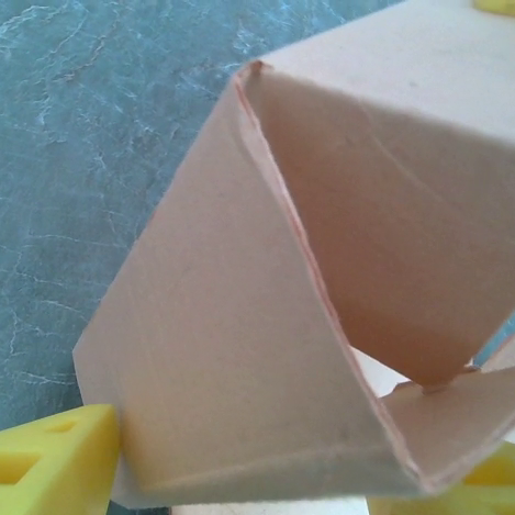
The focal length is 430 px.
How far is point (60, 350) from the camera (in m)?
0.135
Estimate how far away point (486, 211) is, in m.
0.043
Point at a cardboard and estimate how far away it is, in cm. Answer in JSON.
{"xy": [380, 186], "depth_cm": 4.7}
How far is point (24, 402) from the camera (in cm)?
12.4
